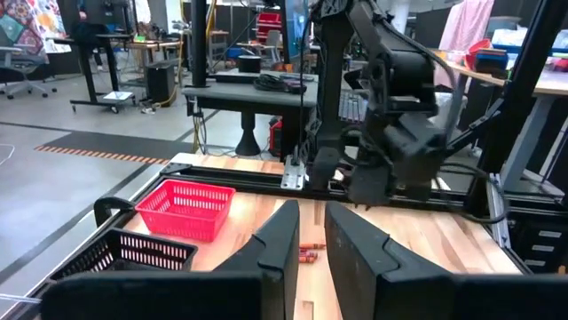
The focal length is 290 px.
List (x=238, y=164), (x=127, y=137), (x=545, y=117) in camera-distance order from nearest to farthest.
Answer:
1. (x=238, y=164)
2. (x=545, y=117)
3. (x=127, y=137)

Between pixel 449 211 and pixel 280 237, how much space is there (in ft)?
2.310

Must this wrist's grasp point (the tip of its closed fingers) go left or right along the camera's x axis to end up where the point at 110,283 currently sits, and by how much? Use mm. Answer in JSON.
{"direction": "left", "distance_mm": 32}

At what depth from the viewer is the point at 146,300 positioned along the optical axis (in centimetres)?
3.5

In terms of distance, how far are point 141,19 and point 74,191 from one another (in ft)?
11.675

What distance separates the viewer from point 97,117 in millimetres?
3607

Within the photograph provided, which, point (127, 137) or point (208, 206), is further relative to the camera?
point (127, 137)

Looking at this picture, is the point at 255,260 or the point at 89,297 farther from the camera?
the point at 255,260

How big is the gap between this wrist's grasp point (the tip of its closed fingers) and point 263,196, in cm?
56.2

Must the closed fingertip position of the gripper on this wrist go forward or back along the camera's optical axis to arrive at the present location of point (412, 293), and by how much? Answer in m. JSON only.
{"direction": "back", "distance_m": 0.062}

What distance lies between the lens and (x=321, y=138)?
601 millimetres

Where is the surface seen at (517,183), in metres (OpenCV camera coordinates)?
(1.721, 0.156, 2.114)

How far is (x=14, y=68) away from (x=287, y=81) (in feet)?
16.629

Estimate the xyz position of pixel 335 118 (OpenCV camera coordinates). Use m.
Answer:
(0.102, -0.091, 0.596)

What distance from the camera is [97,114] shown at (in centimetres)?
374.4

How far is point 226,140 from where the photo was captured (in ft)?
10.337

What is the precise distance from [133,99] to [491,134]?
4568mm

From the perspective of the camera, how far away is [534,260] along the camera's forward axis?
2.185 ft

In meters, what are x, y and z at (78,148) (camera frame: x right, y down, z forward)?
(-2.039, -0.134, 2.789)

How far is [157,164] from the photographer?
8.491 ft

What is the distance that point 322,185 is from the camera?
0.655 m

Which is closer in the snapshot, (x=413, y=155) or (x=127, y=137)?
(x=413, y=155)

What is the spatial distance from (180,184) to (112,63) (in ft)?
13.898

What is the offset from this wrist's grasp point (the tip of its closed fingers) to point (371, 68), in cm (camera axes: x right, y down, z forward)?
(9.9, -14.0, 25.9)

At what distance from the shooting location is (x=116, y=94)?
13.618 feet

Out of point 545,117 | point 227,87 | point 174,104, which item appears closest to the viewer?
point 227,87

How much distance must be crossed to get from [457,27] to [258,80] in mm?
4132
